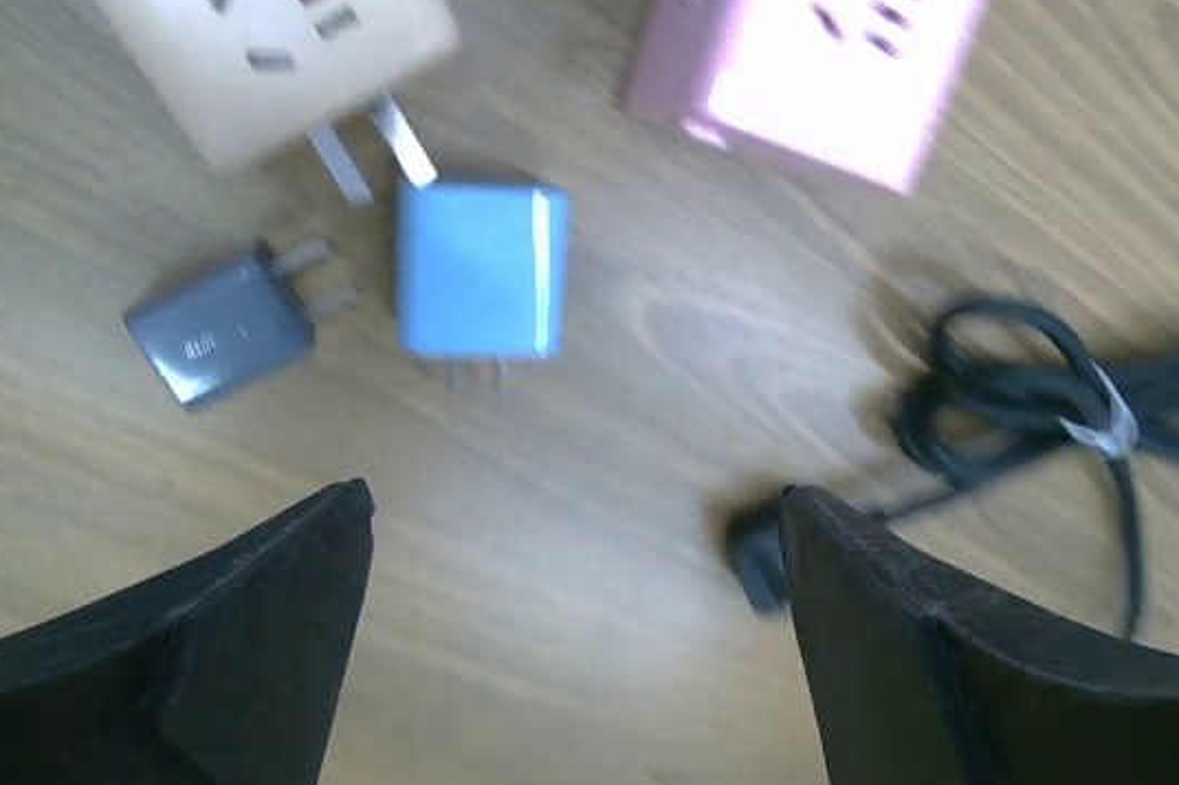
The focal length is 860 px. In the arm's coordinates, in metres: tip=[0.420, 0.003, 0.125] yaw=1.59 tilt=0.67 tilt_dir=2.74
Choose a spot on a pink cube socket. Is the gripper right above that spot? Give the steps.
Pink cube socket: pixel (819, 3)
Spot straight below the gripper: (474, 362)
Error right in the picture ~ 0.067 m
Error up in the picture ~ 0.088 m
Picture right, in the arm's axes = (cos(yaw), sin(yaw)) = (cos(1.59), sin(1.59)) = (-0.019, 1.000)
Picture up, in the arm's axes = (-sin(yaw), cos(yaw)) = (-1.000, -0.019)
Move = error right * picture right + error up * picture up = 0.067 * (-0.019, 1.000) + 0.088 * (-1.000, -0.019) = (-0.089, 0.065) m
Target = tip + move = (0.420, 0.003) + (-0.089, 0.065) = (0.331, 0.068) m
Length of the move = sqrt((-0.089)**2 + 0.065**2) = 0.110 m
Lined up (within 0.02 m)? 0.110 >= 0.02, so no
